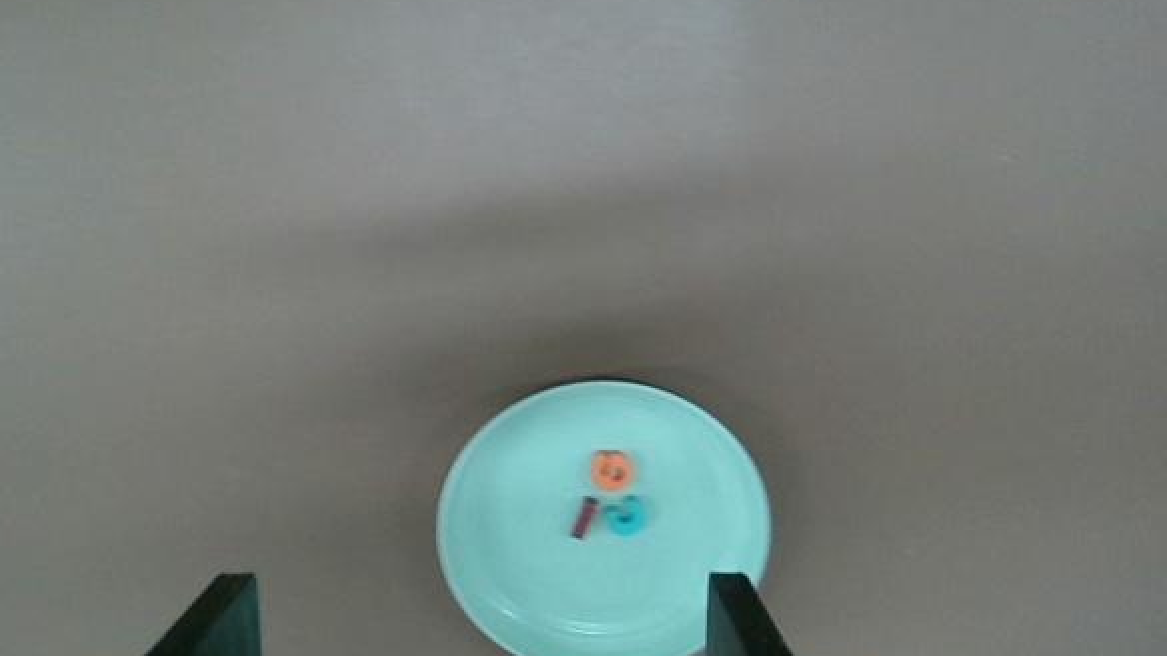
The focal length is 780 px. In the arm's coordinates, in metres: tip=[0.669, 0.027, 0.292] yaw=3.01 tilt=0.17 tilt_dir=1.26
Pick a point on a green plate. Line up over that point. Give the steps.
Green plate: pixel (604, 525)
Going straight down, the gripper lands at: (531, 274)
Offset right in the image ≈ 0.042 m
Offset up in the image ≈ -0.158 m
Image right, in the arm's axes = (cos(yaw), sin(yaw)) = (cos(3.01), sin(3.01)) = (-0.991, 0.131)
Image up, in the arm's axes = (-sin(yaw), cos(yaw)) = (-0.131, -0.991)
Move = offset right * image right + offset up * image up = 0.042 * (-0.991, 0.131) + (-0.158) * (-0.131, -0.991) = (-0.021, 0.162) m
New position = tip + move = (0.669, 0.027) + (-0.021, 0.162) = (0.648, 0.189) m
Length of the move = sqrt((-0.021)^2 + 0.162^2) = 0.163 m
Already lined up (within 0.02 m)? 0.163 >= 0.02, so no
